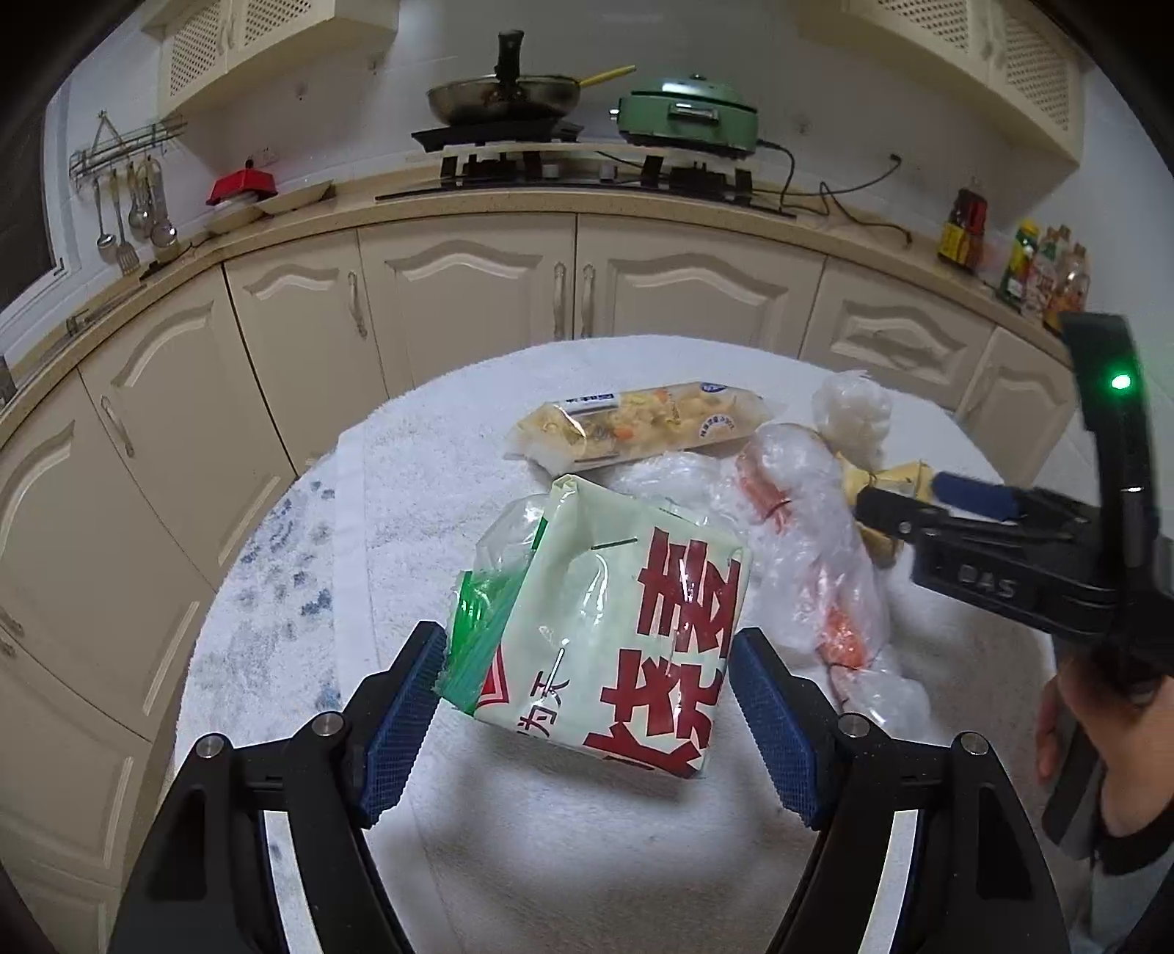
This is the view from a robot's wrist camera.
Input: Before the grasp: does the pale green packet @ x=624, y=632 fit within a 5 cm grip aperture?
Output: No.
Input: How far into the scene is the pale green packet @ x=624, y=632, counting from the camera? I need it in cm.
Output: 12.0 cm.
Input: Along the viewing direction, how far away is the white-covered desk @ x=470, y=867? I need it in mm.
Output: 121 mm.
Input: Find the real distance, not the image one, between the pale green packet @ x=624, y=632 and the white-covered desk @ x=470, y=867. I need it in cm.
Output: 10.5 cm.
